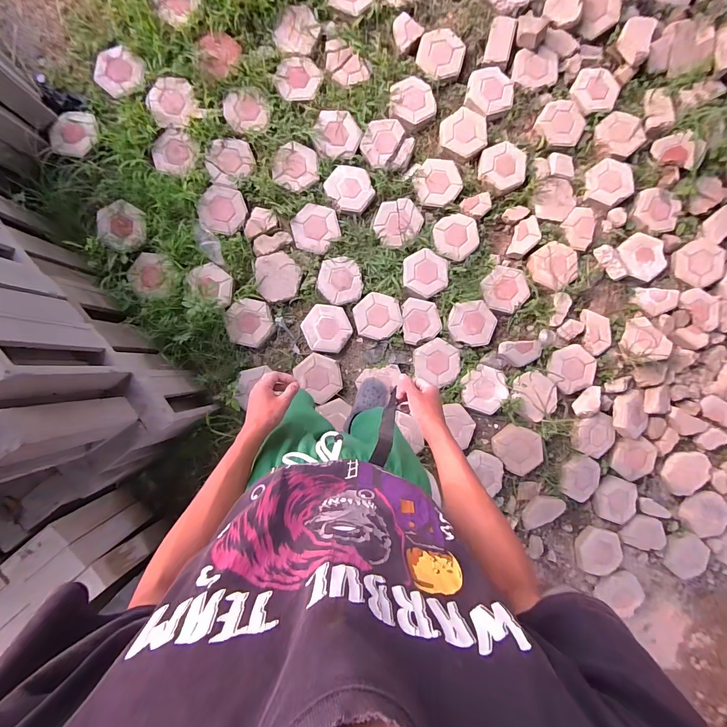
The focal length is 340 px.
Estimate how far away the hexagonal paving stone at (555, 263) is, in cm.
151.2
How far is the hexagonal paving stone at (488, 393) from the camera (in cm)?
148.1
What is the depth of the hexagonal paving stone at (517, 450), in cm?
150.2
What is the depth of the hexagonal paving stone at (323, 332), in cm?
149.1
